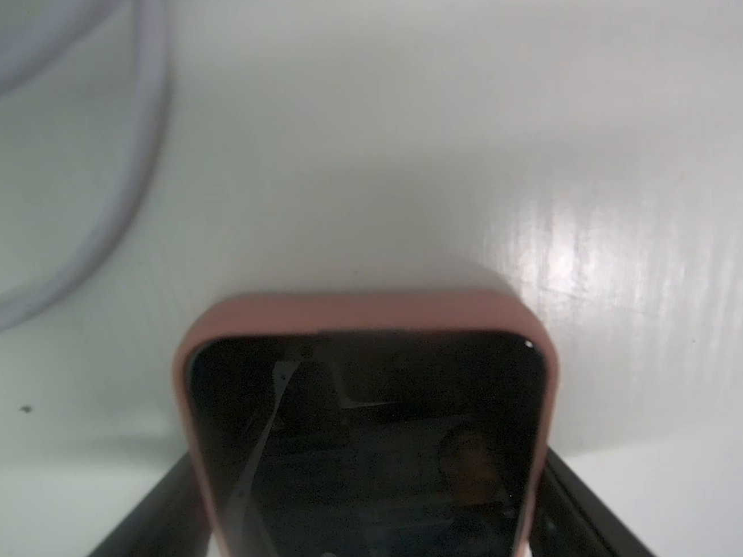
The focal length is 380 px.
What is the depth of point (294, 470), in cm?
7.7
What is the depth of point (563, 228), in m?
0.07
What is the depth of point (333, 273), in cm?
7.7
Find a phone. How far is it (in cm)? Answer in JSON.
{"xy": [339, 482], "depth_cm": 7.9}
